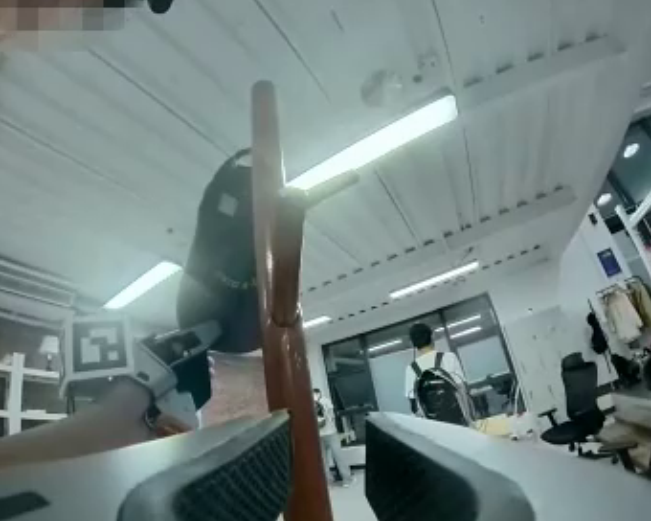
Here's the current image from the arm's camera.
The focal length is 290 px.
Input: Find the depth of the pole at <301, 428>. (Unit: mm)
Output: 168 mm.
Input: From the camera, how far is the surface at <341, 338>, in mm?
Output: 5432 mm.
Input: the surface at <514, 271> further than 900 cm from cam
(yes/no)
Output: No.
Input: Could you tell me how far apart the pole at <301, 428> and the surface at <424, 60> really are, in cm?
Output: 182.8 cm.
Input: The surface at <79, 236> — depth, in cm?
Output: 209.7 cm.
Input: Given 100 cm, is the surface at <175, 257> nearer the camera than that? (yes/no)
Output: No.
